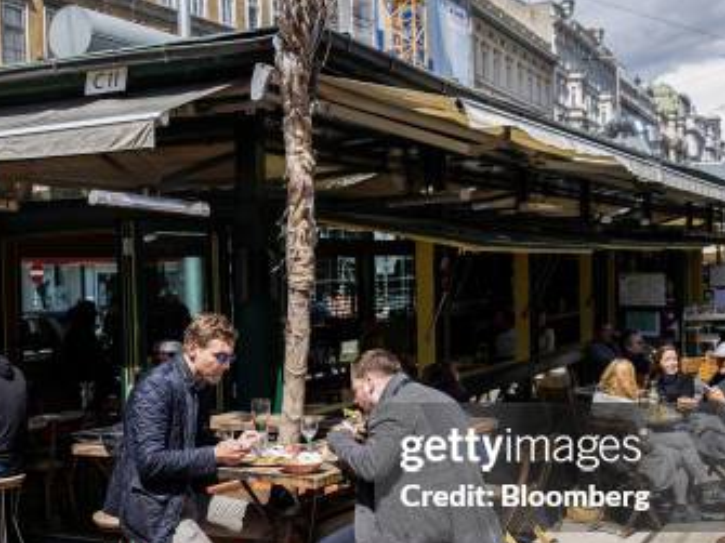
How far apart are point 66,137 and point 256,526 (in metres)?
2.73

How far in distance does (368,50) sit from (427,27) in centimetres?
4958

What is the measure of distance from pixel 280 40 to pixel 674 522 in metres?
4.59

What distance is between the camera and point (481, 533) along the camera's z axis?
15.3 ft

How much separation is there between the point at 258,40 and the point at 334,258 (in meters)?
3.11

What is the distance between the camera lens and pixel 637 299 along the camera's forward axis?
17520 millimetres

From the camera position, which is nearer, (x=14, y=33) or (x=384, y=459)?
(x=384, y=459)

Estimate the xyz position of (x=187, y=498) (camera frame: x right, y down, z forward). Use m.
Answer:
(-0.72, 0.94, 4.56)

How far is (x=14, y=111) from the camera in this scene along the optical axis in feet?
24.5

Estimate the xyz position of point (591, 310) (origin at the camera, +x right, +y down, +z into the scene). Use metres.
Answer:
(3.44, 0.60, 17.33)

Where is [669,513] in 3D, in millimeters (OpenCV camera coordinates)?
(2172, 1725, 8146)

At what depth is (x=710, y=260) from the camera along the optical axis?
27.4 m

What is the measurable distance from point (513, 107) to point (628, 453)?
3242 millimetres

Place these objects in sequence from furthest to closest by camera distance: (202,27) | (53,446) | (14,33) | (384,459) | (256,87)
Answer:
(202,27)
(14,33)
(53,446)
(256,87)
(384,459)

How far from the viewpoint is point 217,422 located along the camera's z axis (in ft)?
20.6

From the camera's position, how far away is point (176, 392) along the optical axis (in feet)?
14.7

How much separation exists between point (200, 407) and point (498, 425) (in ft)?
9.06

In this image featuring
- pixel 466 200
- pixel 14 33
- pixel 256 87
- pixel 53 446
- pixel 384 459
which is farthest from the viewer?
pixel 14 33

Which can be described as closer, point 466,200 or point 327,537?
point 327,537

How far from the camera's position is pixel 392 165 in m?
10.4

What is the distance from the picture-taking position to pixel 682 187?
36.1 feet

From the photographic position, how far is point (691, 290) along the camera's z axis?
21.9 meters

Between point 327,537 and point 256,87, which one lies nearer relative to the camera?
point 327,537
